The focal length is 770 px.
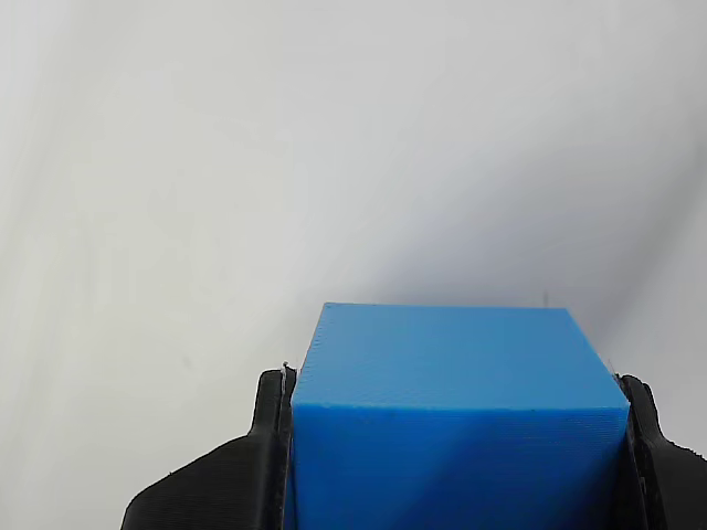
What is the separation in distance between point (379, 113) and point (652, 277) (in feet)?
0.268

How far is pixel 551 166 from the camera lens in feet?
0.597

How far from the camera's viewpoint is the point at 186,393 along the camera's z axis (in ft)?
0.648

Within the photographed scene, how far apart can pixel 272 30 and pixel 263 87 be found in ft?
0.048

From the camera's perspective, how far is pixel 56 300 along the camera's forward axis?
7.60 inches

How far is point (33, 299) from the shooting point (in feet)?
0.634

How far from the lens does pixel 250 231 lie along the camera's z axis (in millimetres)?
187

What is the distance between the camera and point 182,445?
0.660 feet

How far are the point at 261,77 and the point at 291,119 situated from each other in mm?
13

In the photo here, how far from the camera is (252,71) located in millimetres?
179

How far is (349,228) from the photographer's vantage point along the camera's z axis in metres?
0.186

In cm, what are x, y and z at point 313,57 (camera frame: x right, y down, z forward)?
(-1.5, -5.1, 17.8)

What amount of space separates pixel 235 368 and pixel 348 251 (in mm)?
43

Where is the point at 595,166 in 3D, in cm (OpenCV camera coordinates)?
(5.5, -2.5, 18.1)
